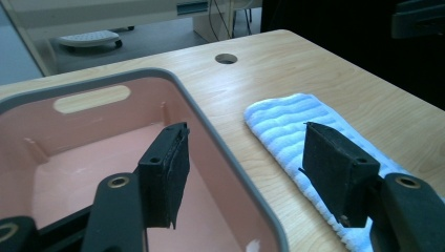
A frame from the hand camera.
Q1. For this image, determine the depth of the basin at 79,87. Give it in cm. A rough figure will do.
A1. 26 centimetres.

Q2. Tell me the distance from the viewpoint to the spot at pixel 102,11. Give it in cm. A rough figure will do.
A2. Close to 119 centimetres.

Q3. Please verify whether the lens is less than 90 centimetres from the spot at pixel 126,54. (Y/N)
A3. N

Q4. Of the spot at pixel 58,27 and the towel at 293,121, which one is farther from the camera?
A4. The spot at pixel 58,27 lies farther out.

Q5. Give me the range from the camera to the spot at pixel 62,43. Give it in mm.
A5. I'd estimate 1602 millimetres.

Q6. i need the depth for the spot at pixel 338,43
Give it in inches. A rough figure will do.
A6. It's 44 inches away.

